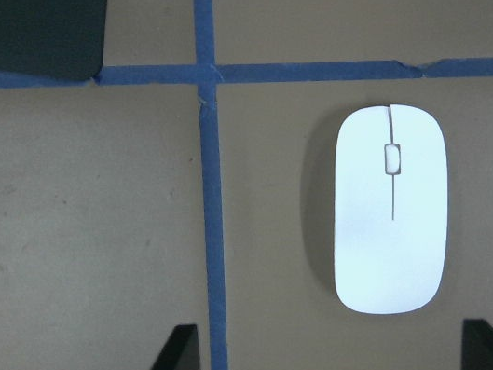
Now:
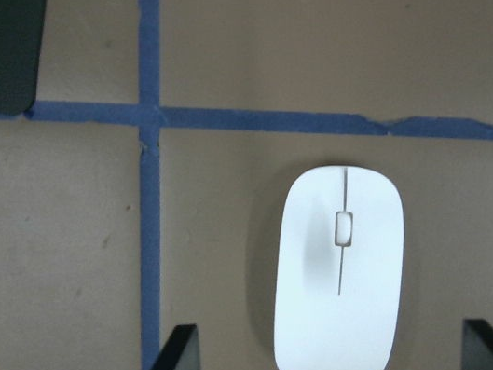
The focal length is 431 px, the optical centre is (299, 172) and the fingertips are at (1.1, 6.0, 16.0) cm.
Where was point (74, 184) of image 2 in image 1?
[140, 141]
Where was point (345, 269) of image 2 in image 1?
[397, 195]
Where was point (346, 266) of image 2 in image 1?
[397, 192]
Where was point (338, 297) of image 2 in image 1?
[393, 222]
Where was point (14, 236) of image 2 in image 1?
[86, 193]
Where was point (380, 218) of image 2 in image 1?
[424, 147]
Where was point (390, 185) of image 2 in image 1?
[431, 118]
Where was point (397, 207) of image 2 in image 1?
[438, 136]
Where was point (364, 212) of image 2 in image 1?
[410, 143]
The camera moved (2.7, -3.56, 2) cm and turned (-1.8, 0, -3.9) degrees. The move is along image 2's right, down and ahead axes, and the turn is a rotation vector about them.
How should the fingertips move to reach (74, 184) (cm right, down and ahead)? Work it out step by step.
Same point in image 1: (140, 141)
Lens distortion: small
With the camera's turn undone = (140, 141) rotated by (1.8, 0, 3.9) degrees = (142, 117)
Disparity in x = 142 - 74 = 68 px
Pixels from centre = 142 - 299 = -157 px
Depth = (focal length × move right - pixels from centre × move ahead) / disparity = (431 × 2.7 - (-157) × 2) / 68 = (1163.7 - (-314)) / 68 = 1477.7 / 68 = 21.7 cm
Right of the camera = (x - centre x) × depth / focal length = (74 - 299) × 21.7 / 431 = -11.3 cm
Down from the camera = (y - centre y) × depth / focal length = (184 - 172) × 21.7 / 431 = 0.6 cm
From the fingertips = (right, down, depth) - fingertips = (-11.3, 0.6, 21.7) - (1.1, 6.0, 16.0) = (-12.4, -5.4, 5.7) cm
Between the fingers? no
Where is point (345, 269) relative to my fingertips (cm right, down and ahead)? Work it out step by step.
Same point in image 1: (397, 195)
Lens distortion: small
With the camera's turn undone = (397, 195) rotated by (1.8, 0, 3.9) degrees = (396, 188)
Disparity in y = 188 - 269 = -81 px
Pixels from centre = 188 - 172 = 16 px
Depth = (focal length × move down - pixels from centre × move ahead) / disparity = (431 × (-3.56) - 16 × 2) / (-81) = (-1534.36 - 32) / (-81) = -1566.36 / (-81) = 19.3 cm
Right of the camera = (x - centre x) × depth / focal length = (345 - 299) × 19.3 / 431 = 2.1 cm
Down from the camera = (y - centre y) × depth / focal length = (269 - 172) × 19.3 / 431 = 4.3 cm
From the fingertips = (right, down, depth) - fingertips = (2.1, 4.3, 19.3) - (1.1, 6.0, 16.0) = (1.0, -1.7, 3.3) cm
Between the fingers? no
